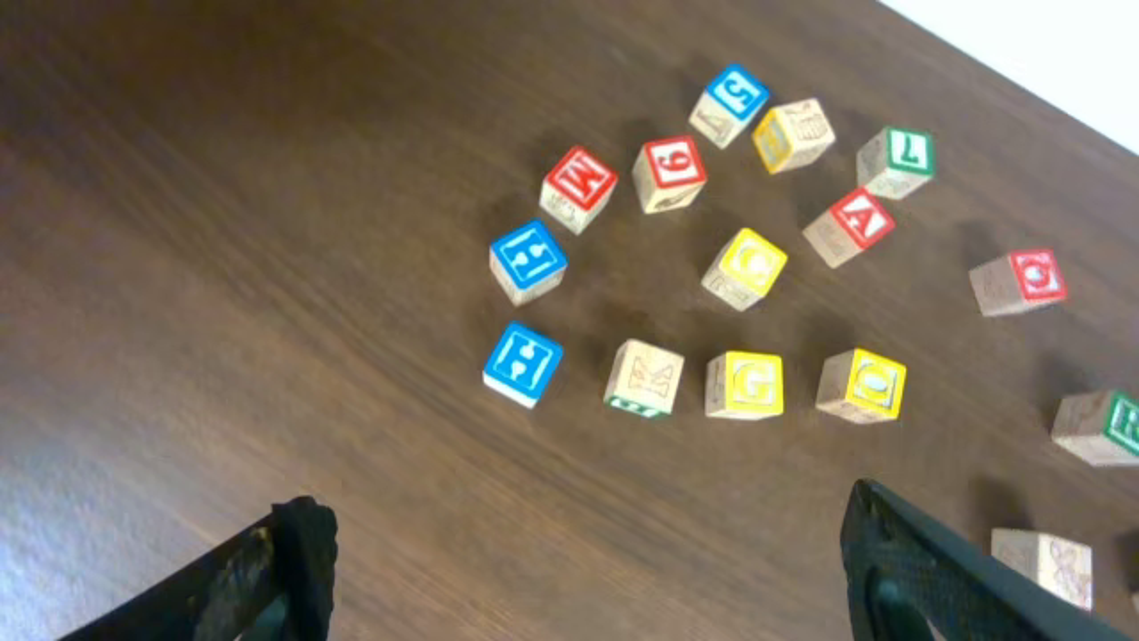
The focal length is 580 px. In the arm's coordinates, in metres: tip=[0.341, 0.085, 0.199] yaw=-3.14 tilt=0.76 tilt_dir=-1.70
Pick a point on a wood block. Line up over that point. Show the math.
Wood block: at (1018, 282)
Going straight down, the gripper lands at: (517, 508)
Error right in the picture ≈ 0.287 m
Error up in the picture ≈ 0.127 m
Picture right, in the arm's axes = (cos(yaw), sin(yaw)) = (cos(-3.14), sin(-3.14)) = (-1.000, -0.002)
Picture up, in the arm's axes = (-sin(yaw), cos(yaw)) = (0.002, -1.000)
Move = error right × picture right + error up × picture up = 0.287 × (-1.000, -0.002) + 0.127 × (0.002, -1.000) = (-0.287, -0.128) m
Goal = tip + move = (0.341, 0.085) + (-0.287, -0.128) = (0.054, -0.043) m
Length of the move = √((-0.287)² + (-0.128)²) = 0.314 m
Lined up before moving (within 0.02 m)? 0.314 ≥ 0.02, so no
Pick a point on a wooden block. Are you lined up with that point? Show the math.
Wooden block: at (643, 385)
Going straight down, the gripper lands at: (517, 508)
Error right in the picture ≈ 0.058 m
Error up in the picture ≈ 0.059 m
Picture right, in the arm's axes = (cos(yaw), sin(yaw)) = (cos(-3.14), sin(-3.14)) = (-1.000, -0.002)
Picture up, in the arm's axes = (-sin(yaw), cos(yaw)) = (0.002, -1.000)
Move = error right × picture right + error up × picture up = 0.058 × (-1.000, -0.002) + 0.059 × (0.002, -1.000) = (-0.058, -0.059) m
Goal = tip + move = (0.341, 0.085) + (-0.058, -0.059) = (0.283, 0.026) m
Length of the move = √((-0.058)² + (-0.059)²) = 0.083 m
Lined up (within 0.02 m)? 0.083 ≥ 0.02, so no
